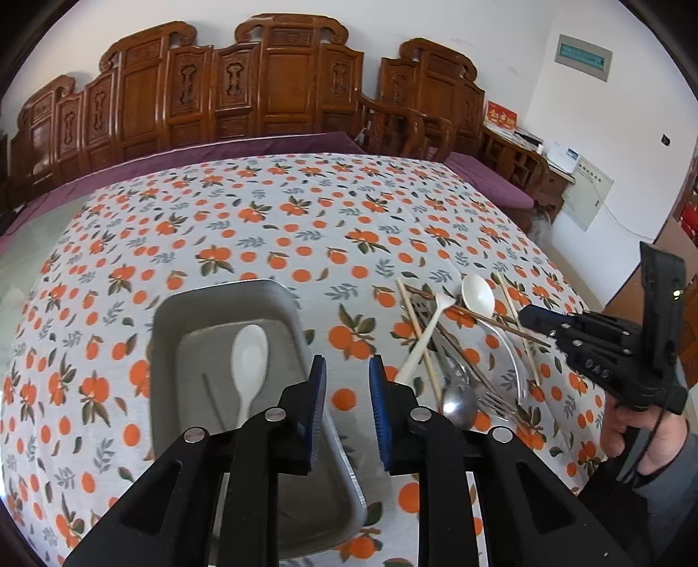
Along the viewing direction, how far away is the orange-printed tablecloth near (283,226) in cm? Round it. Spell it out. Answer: thirty-seven centimetres
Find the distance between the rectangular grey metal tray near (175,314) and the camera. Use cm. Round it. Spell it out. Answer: twenty centimetres
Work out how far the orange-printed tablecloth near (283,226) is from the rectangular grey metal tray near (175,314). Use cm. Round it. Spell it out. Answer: twenty-one centimetres
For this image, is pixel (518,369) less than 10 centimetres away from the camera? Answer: nope
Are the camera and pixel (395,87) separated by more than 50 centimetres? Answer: yep
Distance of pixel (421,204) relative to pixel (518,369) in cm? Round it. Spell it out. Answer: thirty-five centimetres
